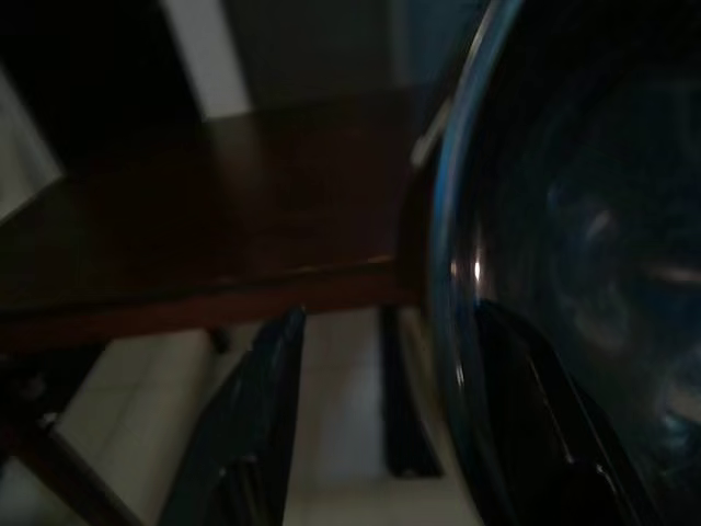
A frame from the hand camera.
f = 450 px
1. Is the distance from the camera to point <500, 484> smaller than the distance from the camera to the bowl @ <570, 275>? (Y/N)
Y.
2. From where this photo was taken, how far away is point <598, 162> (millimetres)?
That's 128 millimetres.
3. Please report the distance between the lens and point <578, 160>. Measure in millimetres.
It's about 127 millimetres away.
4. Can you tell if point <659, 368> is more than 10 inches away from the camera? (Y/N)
N.
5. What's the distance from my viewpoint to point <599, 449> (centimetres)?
I'd say 6.8 centimetres.
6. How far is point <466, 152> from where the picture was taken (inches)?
That's 3.3 inches.
